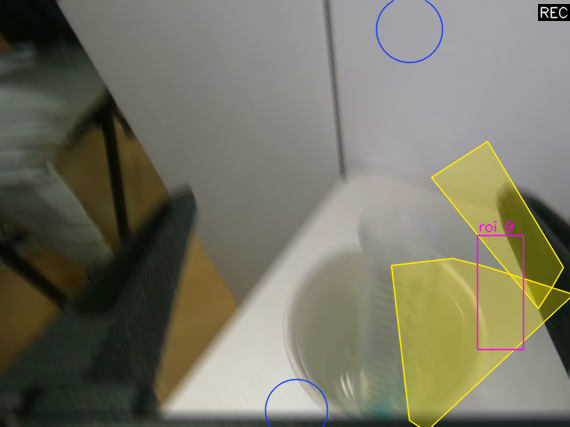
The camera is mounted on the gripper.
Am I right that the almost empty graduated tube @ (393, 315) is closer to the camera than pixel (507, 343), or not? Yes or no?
Yes
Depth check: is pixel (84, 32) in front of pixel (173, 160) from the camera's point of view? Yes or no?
Yes
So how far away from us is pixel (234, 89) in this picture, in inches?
About 16.3 inches.
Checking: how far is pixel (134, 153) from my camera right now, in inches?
I'd say 73.2 inches.
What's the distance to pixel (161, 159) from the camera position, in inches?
Roughly 27.8 inches from the viewpoint.
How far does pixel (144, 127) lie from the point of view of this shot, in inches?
Pixel (144, 127) sits about 25.5 inches away.
